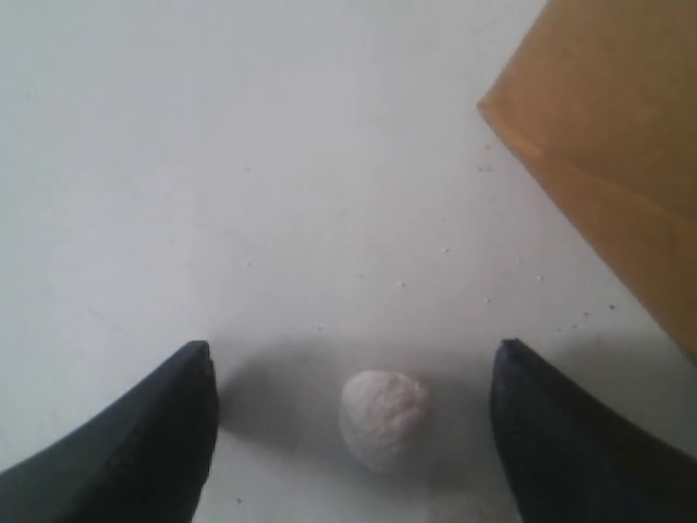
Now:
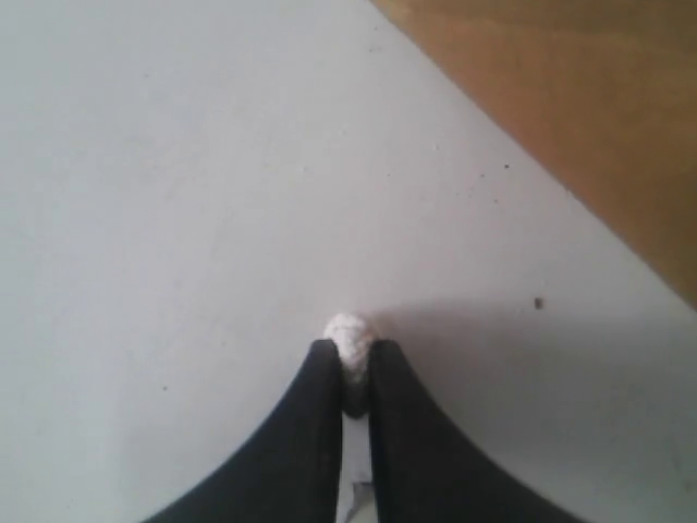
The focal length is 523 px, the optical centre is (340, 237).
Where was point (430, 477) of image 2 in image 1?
on the gripper
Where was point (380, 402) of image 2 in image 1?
on the gripper
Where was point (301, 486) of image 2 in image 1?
on the gripper
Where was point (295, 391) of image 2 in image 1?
on the gripper
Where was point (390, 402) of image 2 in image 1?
on the gripper
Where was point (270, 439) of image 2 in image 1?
on the gripper
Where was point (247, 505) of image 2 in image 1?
on the gripper
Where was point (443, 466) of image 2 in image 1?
on the gripper
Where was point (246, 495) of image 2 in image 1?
on the gripper
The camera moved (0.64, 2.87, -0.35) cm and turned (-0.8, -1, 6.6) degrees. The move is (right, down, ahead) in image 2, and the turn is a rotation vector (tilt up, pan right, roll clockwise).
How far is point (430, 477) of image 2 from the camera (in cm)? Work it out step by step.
In image 1: it moves with the camera, so can't triangulate
Depth: about 6.8 cm
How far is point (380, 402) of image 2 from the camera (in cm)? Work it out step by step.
In image 1: it moves with the camera, so can't triangulate
Depth: about 8.9 cm
